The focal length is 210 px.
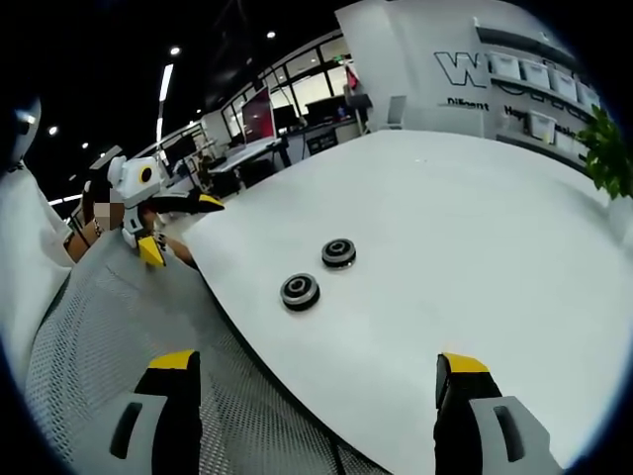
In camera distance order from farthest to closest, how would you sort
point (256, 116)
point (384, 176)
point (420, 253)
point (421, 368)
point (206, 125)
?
point (206, 125) > point (256, 116) > point (384, 176) > point (420, 253) > point (421, 368)

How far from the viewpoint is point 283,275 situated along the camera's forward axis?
273 millimetres

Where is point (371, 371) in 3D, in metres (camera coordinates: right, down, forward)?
(0.043, 0.099, 0.150)

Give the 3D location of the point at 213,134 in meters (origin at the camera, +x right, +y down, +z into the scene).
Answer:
(-2.666, -2.980, 4.169)

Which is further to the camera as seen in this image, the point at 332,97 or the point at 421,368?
the point at 332,97

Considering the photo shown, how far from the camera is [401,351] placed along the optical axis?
0.510 feet

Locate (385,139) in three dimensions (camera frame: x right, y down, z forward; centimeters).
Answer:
(30.4, -52.0, 82.6)

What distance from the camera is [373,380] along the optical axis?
0.143 meters

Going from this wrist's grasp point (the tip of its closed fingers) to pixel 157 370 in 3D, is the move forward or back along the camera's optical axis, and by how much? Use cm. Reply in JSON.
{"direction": "back", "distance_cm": 6.4}

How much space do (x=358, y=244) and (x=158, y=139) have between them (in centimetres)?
569.0

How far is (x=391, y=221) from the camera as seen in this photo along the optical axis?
30.6 centimetres

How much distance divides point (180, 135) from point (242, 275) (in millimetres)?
5582

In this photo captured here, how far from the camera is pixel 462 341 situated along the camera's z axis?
141mm

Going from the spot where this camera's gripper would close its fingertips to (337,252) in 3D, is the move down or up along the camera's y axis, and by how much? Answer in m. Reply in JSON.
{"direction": "up", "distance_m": 0.061}

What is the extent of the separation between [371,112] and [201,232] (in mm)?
2434

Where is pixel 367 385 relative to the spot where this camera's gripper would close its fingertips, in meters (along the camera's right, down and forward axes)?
(0.035, 0.045, 0.015)

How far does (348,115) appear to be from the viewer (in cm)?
221.7

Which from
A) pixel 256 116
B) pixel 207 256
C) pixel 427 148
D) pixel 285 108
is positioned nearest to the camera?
pixel 207 256

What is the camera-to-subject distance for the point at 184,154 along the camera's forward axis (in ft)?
8.750

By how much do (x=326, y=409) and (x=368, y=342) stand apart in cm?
7.0

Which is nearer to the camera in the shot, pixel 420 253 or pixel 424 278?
pixel 424 278

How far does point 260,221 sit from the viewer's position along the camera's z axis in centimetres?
42.6

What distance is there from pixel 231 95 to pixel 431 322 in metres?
5.654

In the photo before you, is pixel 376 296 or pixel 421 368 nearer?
pixel 421 368

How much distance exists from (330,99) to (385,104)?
0.955 metres

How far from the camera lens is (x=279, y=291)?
25.2cm

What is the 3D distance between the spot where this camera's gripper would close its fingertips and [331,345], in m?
0.059
